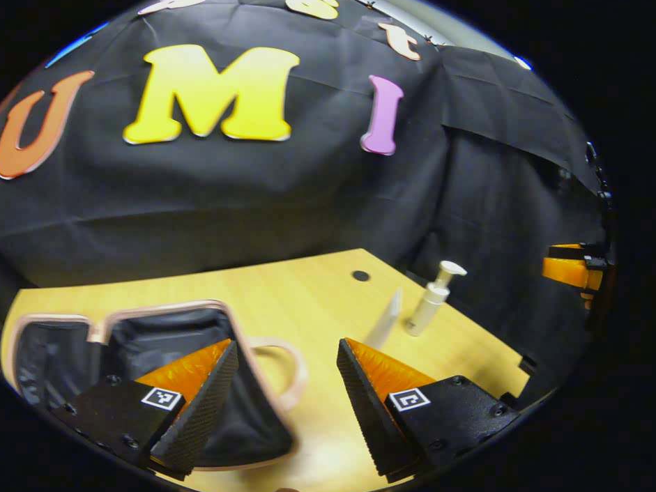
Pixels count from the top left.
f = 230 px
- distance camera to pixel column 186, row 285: 40.4 cm
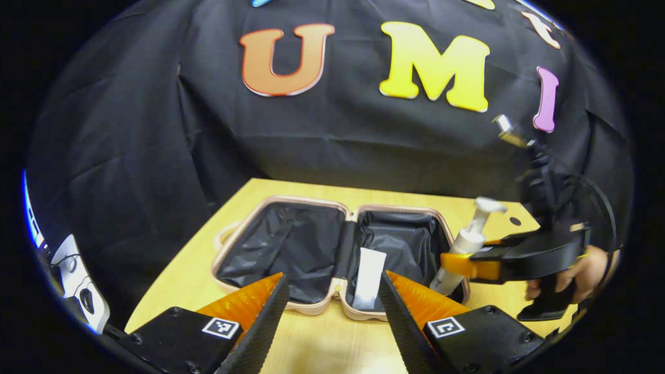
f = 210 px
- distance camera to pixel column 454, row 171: 56.4 cm
